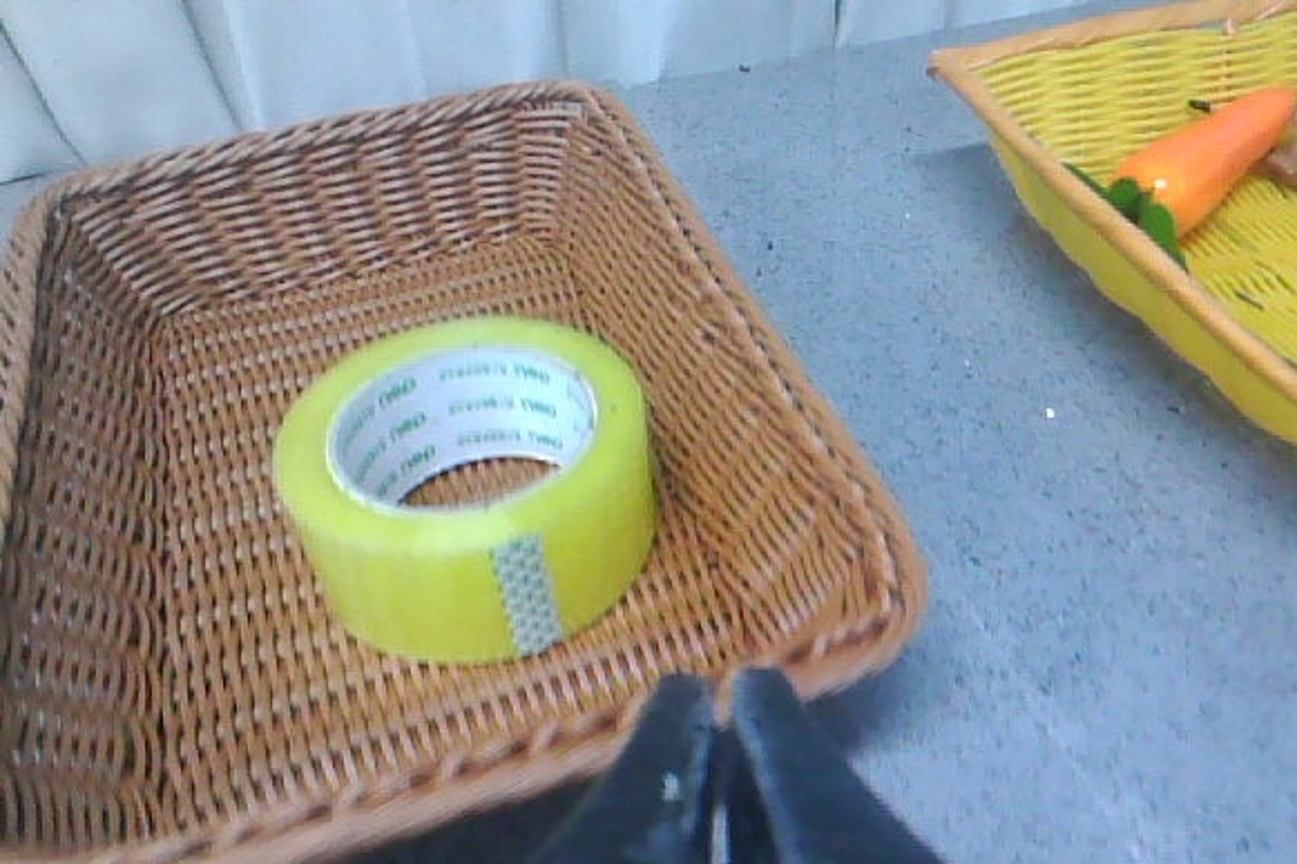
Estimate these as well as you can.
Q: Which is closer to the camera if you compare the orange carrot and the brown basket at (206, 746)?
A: The brown basket is closest.
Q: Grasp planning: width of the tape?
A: Looks like 0.102 meters.
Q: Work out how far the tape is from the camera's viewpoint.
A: About 0.302 meters from the camera.
